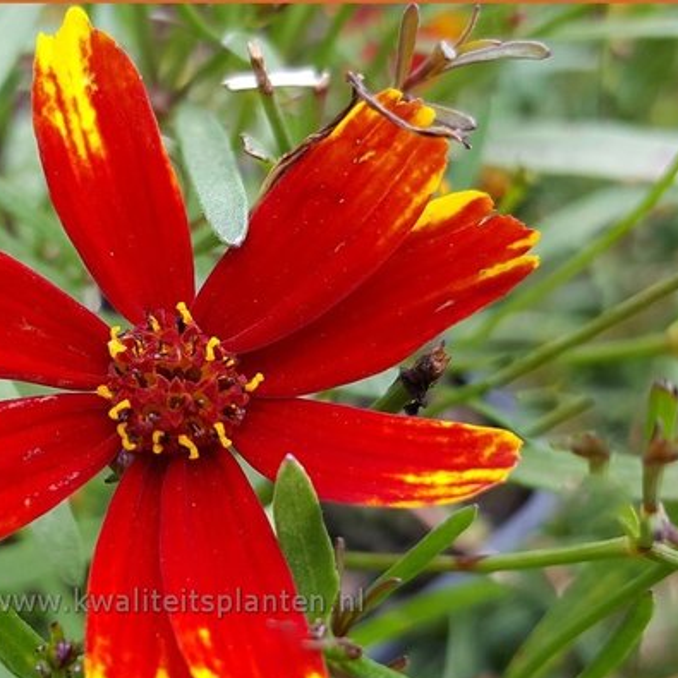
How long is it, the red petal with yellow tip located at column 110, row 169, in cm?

1.8 centimetres

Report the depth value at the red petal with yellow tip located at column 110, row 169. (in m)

0.106 metres

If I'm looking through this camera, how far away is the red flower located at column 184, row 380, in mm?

111 millimetres

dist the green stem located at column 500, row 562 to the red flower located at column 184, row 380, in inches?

0.8 inches

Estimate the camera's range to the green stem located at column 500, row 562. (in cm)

11.0 centimetres

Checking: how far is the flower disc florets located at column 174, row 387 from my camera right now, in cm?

11.0 centimetres

